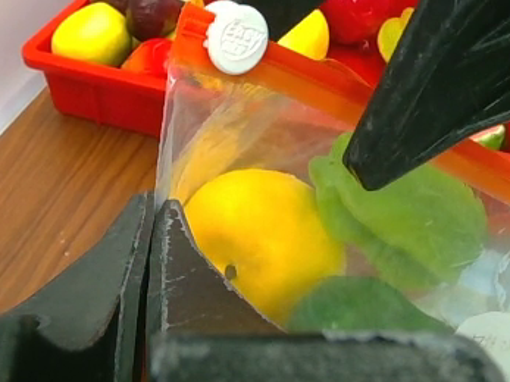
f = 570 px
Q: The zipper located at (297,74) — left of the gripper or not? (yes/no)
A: no
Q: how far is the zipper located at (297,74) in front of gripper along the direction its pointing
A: Still 2.0 cm.
